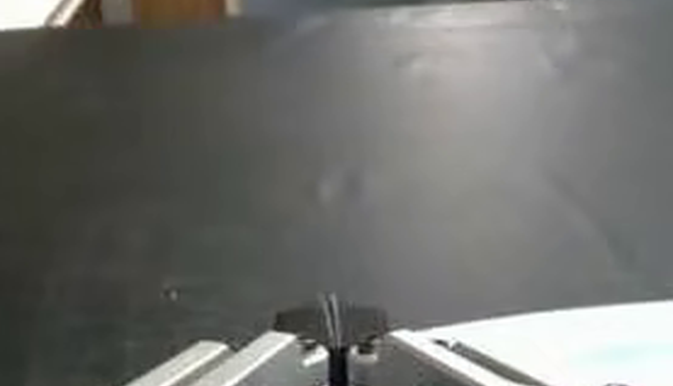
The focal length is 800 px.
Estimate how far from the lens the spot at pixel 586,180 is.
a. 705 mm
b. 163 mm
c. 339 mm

c

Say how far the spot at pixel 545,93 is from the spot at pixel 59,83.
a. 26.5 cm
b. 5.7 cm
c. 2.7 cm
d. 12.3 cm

a

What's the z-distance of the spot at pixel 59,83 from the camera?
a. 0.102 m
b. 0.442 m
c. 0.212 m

b

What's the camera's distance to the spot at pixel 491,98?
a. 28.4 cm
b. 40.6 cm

b

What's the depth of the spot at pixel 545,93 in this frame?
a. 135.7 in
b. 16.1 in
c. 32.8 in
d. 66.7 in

b

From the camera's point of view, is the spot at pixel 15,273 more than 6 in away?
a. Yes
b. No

a

